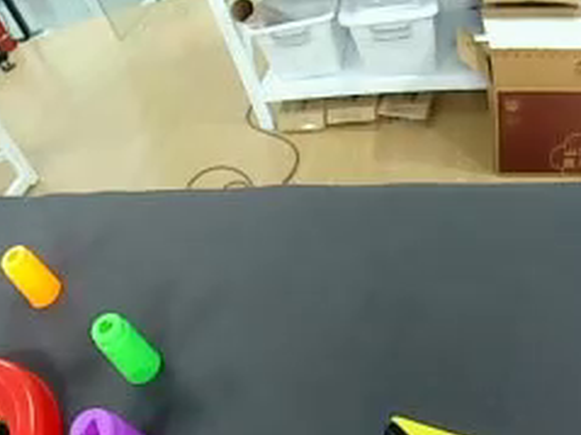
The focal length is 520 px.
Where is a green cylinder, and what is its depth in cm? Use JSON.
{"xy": [122, 343], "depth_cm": 33.5}
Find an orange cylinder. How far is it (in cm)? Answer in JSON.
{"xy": [25, 270], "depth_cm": 42.9}
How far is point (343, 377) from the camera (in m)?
0.30
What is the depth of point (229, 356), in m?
0.34
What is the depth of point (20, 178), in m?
2.25
